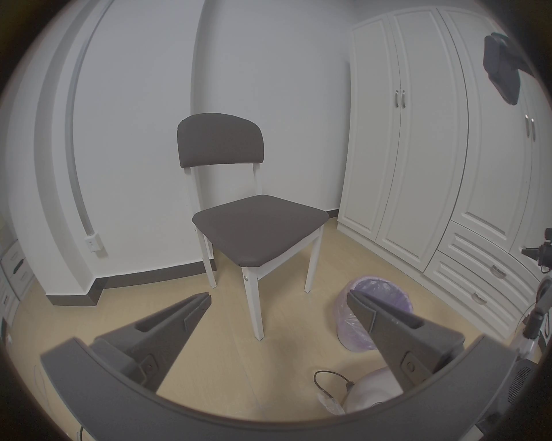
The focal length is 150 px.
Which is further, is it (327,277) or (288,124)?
(288,124)

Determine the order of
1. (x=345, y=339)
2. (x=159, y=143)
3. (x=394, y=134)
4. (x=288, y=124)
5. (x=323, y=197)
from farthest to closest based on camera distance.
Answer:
(x=323, y=197) → (x=288, y=124) → (x=394, y=134) → (x=159, y=143) → (x=345, y=339)

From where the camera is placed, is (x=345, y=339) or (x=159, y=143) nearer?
(x=345, y=339)

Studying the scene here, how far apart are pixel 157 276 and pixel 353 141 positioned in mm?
1568

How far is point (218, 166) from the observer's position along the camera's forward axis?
867 millimetres

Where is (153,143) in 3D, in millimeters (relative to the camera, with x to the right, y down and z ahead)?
(-512, -329, 471)

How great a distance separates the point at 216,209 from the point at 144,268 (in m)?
0.598

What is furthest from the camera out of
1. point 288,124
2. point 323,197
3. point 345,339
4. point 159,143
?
point 323,197

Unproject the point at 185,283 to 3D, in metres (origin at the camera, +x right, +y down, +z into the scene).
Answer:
(-0.497, 0.345, 0.717)

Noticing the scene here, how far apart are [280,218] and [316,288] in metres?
0.489

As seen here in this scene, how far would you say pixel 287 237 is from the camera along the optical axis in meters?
0.372

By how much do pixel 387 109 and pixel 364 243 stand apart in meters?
0.954

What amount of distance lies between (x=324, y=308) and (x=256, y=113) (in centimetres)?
117.9

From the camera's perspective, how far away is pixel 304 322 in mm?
556

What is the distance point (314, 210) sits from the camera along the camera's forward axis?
1.774 feet

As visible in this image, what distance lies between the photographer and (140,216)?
551 mm

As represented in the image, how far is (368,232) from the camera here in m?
1.003

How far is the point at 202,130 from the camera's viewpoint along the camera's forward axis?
451 mm

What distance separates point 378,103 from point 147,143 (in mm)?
1288

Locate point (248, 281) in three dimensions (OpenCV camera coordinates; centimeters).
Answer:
(-6.3, 14.1, 33.4)

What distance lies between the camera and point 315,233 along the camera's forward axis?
1.728 feet

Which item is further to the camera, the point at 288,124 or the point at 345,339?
the point at 288,124

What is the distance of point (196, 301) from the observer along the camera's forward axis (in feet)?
0.252
